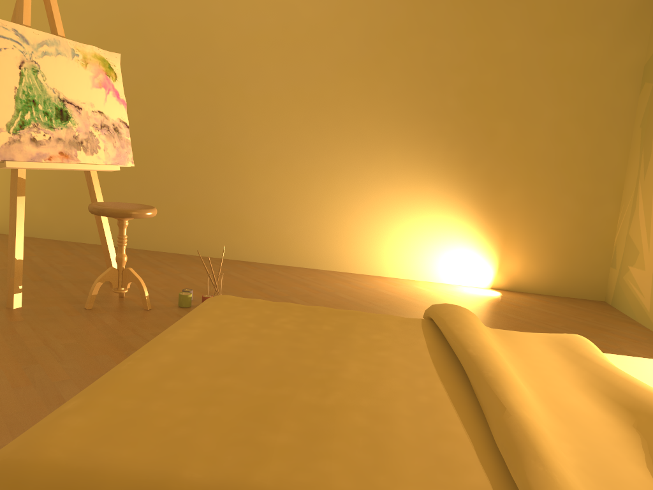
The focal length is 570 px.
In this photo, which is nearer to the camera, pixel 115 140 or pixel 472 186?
pixel 115 140

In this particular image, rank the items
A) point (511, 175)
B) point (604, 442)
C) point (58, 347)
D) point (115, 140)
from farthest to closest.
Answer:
point (511, 175) > point (115, 140) > point (58, 347) > point (604, 442)

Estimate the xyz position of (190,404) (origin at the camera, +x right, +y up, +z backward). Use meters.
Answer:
(-0.25, -0.29, -1.03)

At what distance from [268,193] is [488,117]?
183 centimetres

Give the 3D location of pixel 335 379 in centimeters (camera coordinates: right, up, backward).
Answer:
(2, -29, -121)

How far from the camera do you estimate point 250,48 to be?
4497 millimetres

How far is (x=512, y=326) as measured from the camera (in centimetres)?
343

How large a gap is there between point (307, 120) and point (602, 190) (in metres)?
2.35

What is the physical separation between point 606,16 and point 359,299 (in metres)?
2.79

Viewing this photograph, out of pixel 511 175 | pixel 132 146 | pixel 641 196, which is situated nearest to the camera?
pixel 641 196

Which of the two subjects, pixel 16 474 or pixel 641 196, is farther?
pixel 641 196

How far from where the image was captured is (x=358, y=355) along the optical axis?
138cm

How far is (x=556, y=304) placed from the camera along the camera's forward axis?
4174mm

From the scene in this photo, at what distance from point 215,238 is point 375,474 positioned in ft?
13.2

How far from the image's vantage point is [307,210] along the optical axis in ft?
15.2

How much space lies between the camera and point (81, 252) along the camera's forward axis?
447 cm

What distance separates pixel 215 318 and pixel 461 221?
3249 mm

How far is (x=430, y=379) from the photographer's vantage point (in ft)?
4.13

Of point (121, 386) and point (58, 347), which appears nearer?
point (121, 386)

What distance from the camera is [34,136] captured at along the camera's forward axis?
117 inches

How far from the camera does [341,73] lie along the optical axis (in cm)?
444

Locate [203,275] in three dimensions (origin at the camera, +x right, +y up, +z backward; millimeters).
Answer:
(-884, -217, -4051)

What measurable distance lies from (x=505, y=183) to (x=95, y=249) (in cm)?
333
